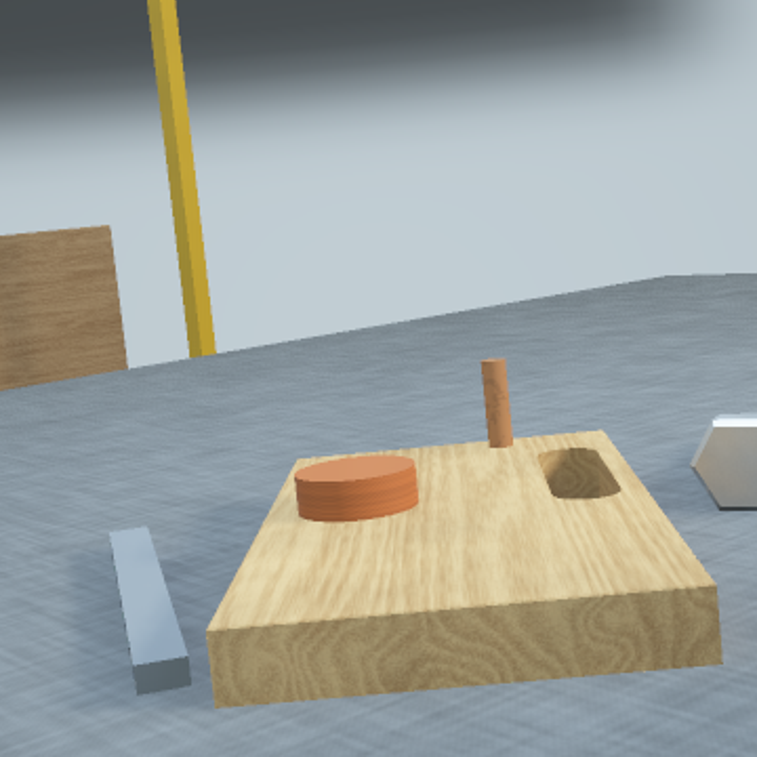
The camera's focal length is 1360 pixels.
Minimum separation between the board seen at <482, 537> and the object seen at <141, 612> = 0.9 centimeters
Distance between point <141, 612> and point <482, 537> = 9.8 centimeters
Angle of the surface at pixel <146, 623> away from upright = 90°
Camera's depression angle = 7°
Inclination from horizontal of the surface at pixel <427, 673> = 90°
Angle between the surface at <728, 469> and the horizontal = 90°
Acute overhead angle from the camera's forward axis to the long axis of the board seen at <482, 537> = 3°
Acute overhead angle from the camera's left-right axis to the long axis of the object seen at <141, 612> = 77°
